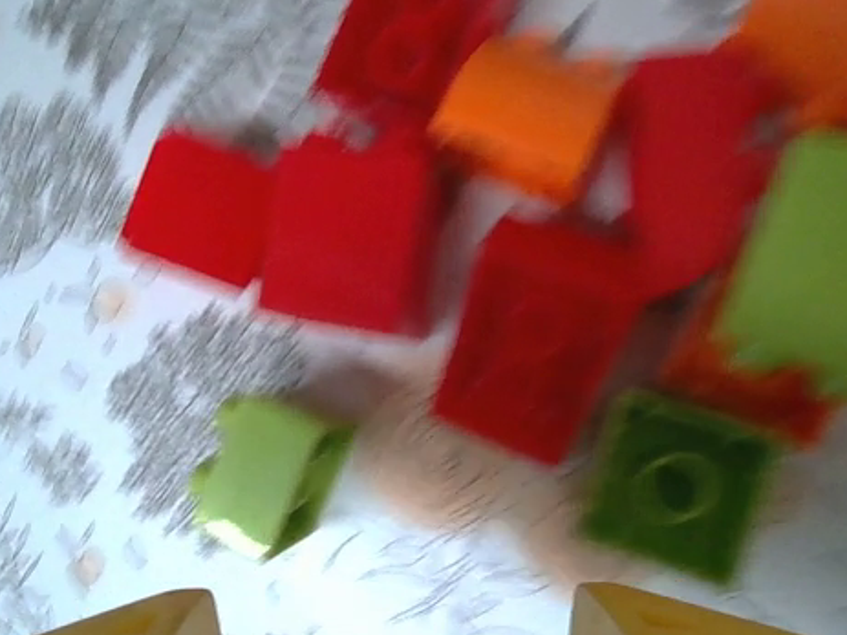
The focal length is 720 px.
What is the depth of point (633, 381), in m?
0.164
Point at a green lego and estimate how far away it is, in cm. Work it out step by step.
Pixel: (681, 474)
Endpoints: (598, 456), (754, 510)
Span in the image = √((754 − 598)² + (510 − 456)²) = 165 px
True span ≈ 3.2 cm
Depth = focal length × true span ÷ span in the image = 720 × 3.2 ÷ 165 = 14.0 cm
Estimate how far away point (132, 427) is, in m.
0.192
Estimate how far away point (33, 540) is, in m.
0.197
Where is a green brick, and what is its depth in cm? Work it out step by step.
Pixel: (262, 493)
Endpoints: (236, 550), (293, 407)
Span in the image = √((293 − 236)² + (550 − 407)²) = 154 px
True span ≈ 3.3 cm
Depth = focal length × true span ÷ span in the image = 720 × 3.3 ÷ 154 = 15.4 cm
